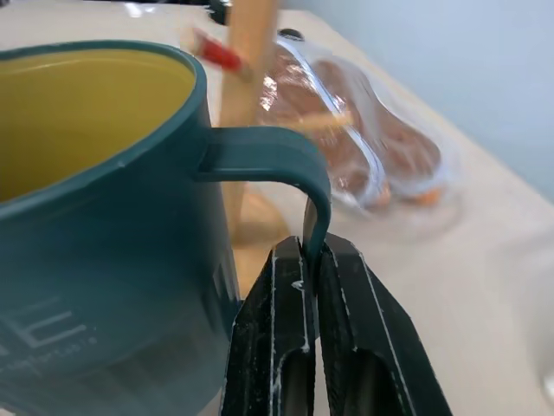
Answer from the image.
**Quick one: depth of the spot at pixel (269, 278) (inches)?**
about 3.0in

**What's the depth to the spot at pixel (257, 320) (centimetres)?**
about 6.4cm

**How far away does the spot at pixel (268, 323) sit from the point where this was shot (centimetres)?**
about 6.2cm

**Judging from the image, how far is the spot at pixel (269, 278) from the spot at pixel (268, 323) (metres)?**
about 0.014m

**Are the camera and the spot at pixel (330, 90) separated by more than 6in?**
yes

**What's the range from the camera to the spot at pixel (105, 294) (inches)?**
about 2.8in

